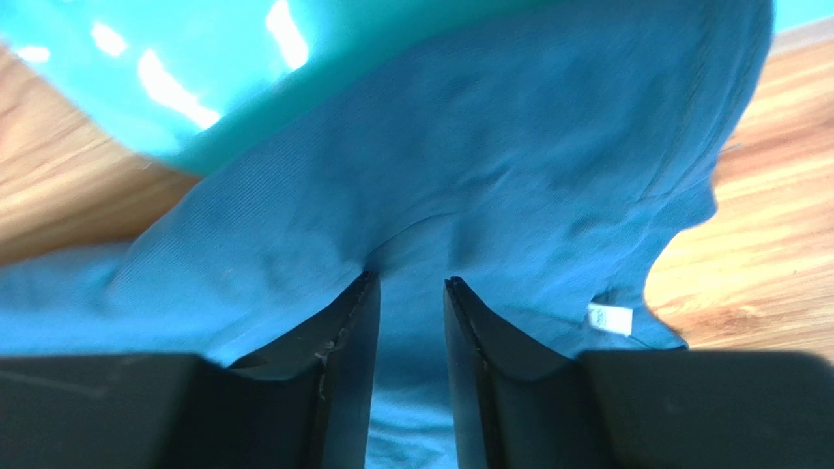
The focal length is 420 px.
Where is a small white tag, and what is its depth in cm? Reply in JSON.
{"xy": [609, 318], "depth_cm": 19.4}
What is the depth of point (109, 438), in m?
0.03
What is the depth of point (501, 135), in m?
0.12
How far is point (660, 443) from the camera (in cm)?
3.0
